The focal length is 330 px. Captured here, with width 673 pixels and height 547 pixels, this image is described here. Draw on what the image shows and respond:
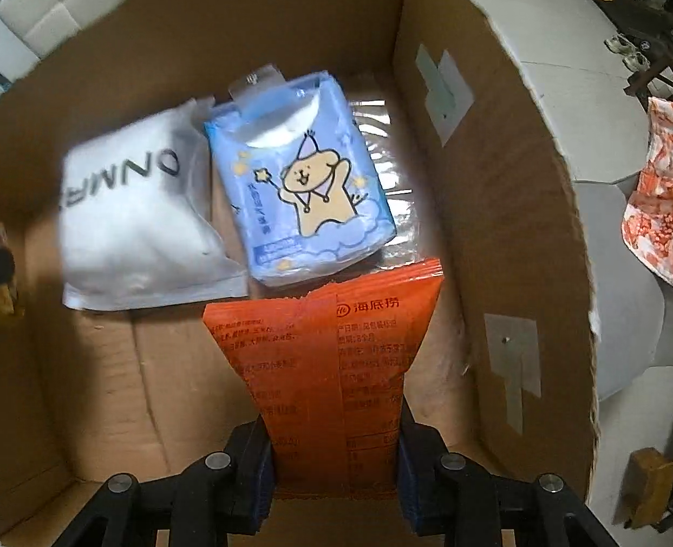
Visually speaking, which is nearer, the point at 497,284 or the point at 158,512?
the point at 158,512

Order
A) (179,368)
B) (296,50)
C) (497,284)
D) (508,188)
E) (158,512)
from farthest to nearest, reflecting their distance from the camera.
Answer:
(179,368)
(296,50)
(497,284)
(508,188)
(158,512)

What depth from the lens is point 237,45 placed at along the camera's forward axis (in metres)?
0.14

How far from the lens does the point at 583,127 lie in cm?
19.4

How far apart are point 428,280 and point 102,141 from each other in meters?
0.18

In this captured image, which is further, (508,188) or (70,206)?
(70,206)

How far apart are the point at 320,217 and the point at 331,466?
0.325ft

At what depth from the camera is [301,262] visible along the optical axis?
0.14 m

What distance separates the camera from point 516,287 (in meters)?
0.11

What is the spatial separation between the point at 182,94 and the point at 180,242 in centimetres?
9.4

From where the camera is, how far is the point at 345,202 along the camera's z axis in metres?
0.14

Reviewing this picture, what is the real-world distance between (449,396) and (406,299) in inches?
4.66

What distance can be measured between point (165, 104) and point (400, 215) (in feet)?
0.49

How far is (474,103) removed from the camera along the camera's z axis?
0.10 meters

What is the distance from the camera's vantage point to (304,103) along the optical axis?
0.15m

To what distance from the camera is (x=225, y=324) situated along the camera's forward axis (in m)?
0.08

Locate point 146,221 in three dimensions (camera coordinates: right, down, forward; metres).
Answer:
(-0.084, -0.025, 0.131)

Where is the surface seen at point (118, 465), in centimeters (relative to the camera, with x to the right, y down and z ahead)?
(-15.5, 13.0, 16.9)

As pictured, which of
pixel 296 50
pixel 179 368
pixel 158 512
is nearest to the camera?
pixel 158 512

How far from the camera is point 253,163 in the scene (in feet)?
0.48

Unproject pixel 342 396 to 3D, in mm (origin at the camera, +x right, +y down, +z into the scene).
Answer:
(2, 30, 78)

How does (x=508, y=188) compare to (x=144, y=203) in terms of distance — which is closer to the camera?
(x=508, y=188)

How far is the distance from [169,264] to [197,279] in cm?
1.6
